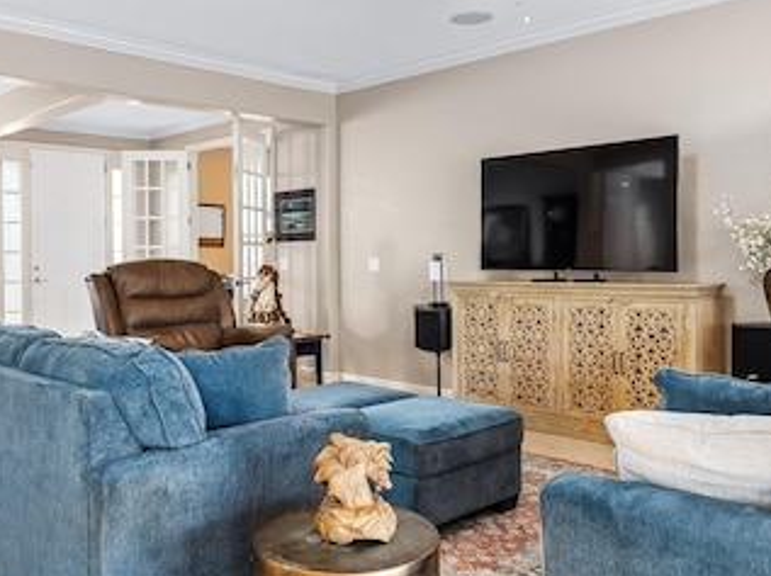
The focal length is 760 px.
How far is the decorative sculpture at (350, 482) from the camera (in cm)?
178.2
